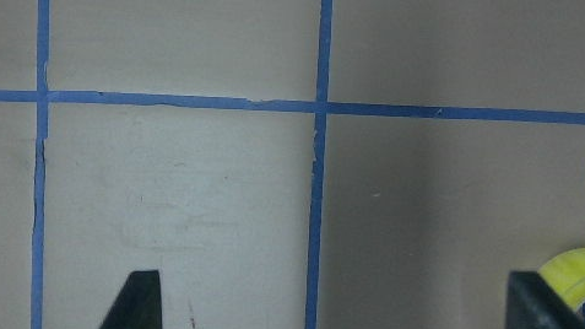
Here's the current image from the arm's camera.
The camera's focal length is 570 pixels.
**Along the tool's pointing axis, how far past the tip is the tape seen at (583, 274)?**
About 28.1 centimeters.

**How far must the arm move sideways so the gripper is aligned with the tape seen at (583, 274)?**
22.2 centimeters to the right.

